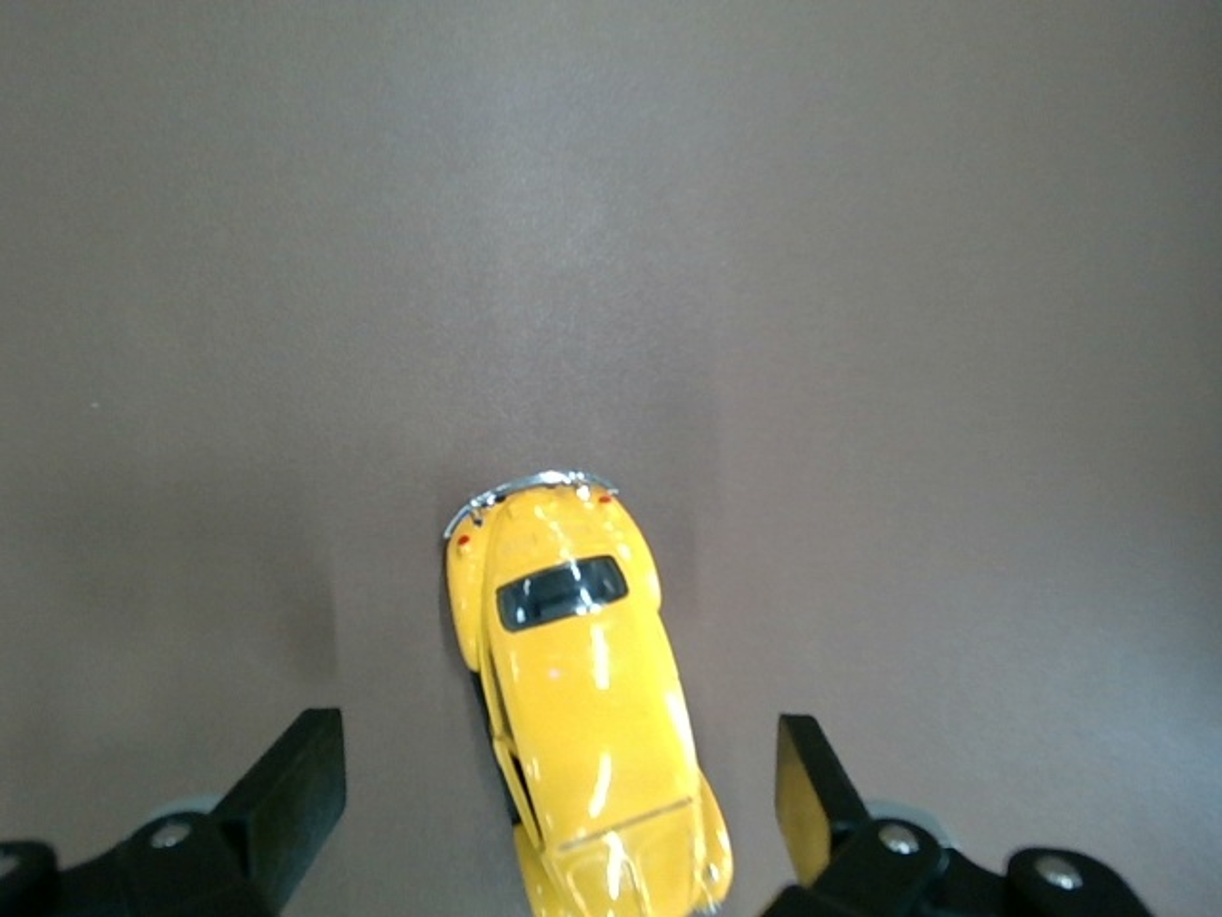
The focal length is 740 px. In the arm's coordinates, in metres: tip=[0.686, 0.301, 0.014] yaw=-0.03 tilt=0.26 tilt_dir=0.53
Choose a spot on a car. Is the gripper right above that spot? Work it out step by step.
Car: at (573, 671)
Going straight down, the gripper lands at: (567, 730)
Offset right in the picture ≈ 0.001 m
Offset up in the picture ≈ 0.015 m
Picture right, in the arm's axes = (cos(yaw), sin(yaw)) = (cos(-0.03), sin(-0.03)) = (1.000, -0.030)
Picture up, in the arm's axes = (-sin(yaw), cos(yaw)) = (0.030, 1.000)
Move = offset right · picture right + offset up · picture up = 0.001 · (1.000, -0.030) + 0.015 · (0.030, 1.000) = (0.001, 0.015) m
Goal = tip + move = (0.686, 0.301) + (0.001, 0.015) = (0.687, 0.316) m
Distance to move = √(0.001² + 0.015²) = 0.015 m
Lined up (within 0.02 m)? 0.015 < 0.02, so yes
